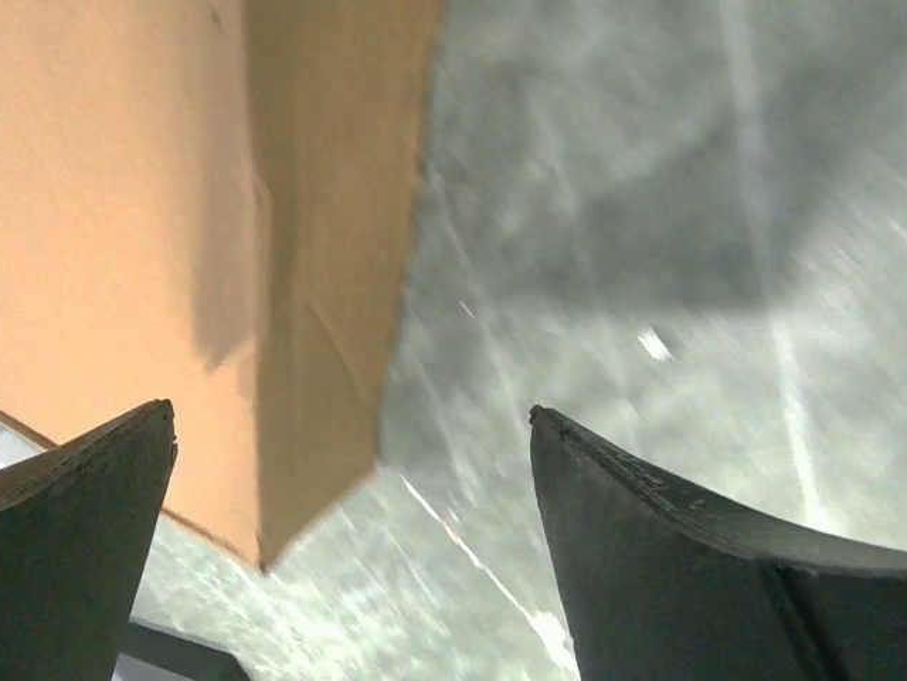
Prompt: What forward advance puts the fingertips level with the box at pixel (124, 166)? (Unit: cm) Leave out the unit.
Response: 3.1

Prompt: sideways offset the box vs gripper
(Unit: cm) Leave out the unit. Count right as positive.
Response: -4.8

